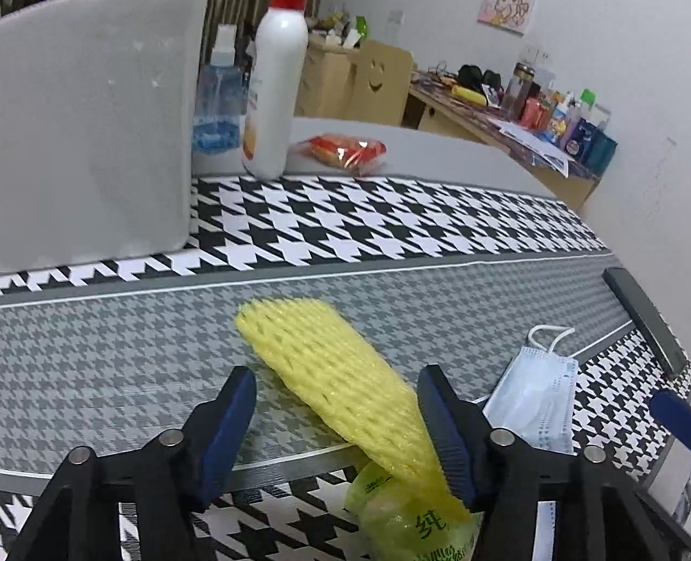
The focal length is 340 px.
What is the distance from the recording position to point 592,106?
2.680 ft

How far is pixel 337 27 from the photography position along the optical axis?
2.133m

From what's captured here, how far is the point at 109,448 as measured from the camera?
0.105 m

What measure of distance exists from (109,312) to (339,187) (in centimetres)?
21.5

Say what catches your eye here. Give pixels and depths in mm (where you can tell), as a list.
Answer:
- red packet [344, 150]: 312 mm
- yellow foam net sleeve [333, 373]
- green tissue pack [415, 530]: 92 mm
- blue spray bottle [219, 96]: 266 mm
- white foam box [72, 135]: 112 mm
- white pump bottle [275, 86]: 221 mm

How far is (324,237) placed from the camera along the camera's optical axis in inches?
9.42

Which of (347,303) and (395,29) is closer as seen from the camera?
(347,303)

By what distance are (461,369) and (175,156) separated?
0.197m

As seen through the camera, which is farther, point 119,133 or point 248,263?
point 248,263

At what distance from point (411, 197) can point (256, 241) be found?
0.168m

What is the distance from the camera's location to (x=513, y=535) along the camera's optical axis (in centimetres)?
4.3

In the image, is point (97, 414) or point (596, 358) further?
point (596, 358)

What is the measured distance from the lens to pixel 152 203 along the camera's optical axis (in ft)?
0.534

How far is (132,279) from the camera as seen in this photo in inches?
6.76

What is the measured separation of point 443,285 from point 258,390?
148 mm

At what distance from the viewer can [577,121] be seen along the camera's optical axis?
854 mm

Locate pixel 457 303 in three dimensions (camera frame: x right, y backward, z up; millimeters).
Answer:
(78, -224, -16)

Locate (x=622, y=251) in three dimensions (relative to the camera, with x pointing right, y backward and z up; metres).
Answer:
(0.945, -0.850, 0.100)
